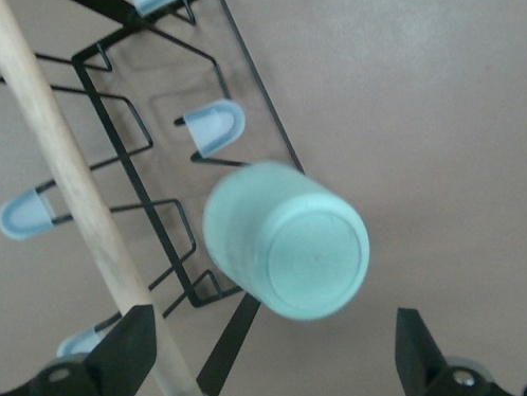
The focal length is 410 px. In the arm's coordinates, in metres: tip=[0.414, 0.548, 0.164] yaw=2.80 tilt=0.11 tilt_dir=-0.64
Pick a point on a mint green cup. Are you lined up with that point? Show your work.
Mint green cup: at (290, 243)
Where the gripper would land: (285, 301)
Offset right in the picture: about 0.001 m
Offset up in the picture: about 0.026 m
Picture right, in the arm's axes = (cos(yaw), sin(yaw)) = (cos(2.80), sin(2.80)) = (-0.942, 0.335)
Picture up, in the arm's axes = (-sin(yaw), cos(yaw)) = (-0.335, -0.942)
Move = offset right * picture right + offset up * picture up = 0.001 * (-0.942, 0.335) + 0.026 * (-0.335, -0.942) = (-0.010, -0.024) m
New position = tip + move = (0.414, 0.548) + (-0.010, -0.024) = (0.404, 0.524) m
Distance to move = sqrt((-0.010)^2 + (-0.024)^2) = 0.026 m
Lined up (within 0.02 m)? 0.026 >= 0.02, so no
